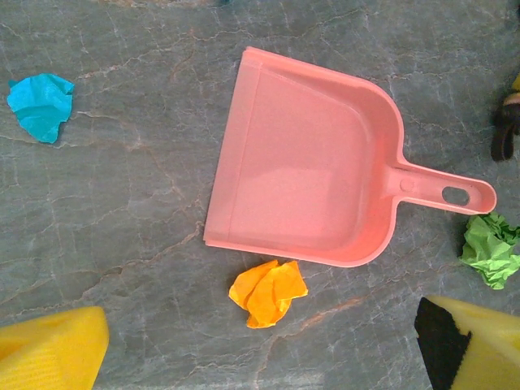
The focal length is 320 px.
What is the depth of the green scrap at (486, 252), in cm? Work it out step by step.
True size: about 4.7 cm
Edge pixels: (474, 268), (508, 225)
Apparent size = sqrt((508 - 474)^2 + (268 - 225)^2) = 55 px
Distance = focal length * true size / apparent size = 320 * 4.7 / 55 = 27.3 cm
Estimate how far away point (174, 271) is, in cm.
20.6
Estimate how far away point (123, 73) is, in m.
0.211
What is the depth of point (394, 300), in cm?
25.4
